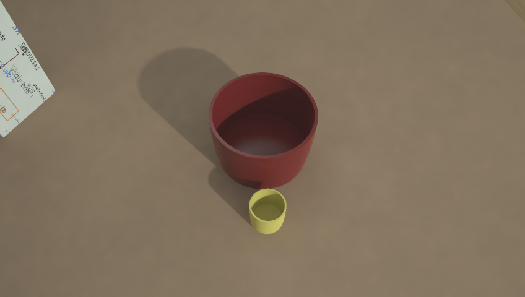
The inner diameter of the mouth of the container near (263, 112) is 9 centimetres.
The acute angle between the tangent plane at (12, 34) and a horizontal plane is 90 degrees.
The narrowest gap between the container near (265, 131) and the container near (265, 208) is 1 centimetre.
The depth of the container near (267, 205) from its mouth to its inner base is 3 centimetres.
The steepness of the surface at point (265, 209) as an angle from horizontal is 0 degrees.
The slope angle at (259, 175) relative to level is 87 degrees.
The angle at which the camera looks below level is 56 degrees.
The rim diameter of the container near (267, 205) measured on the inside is 3 centimetres.
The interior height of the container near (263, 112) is 6 centimetres.
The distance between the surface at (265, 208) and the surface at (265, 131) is 9 centimetres.
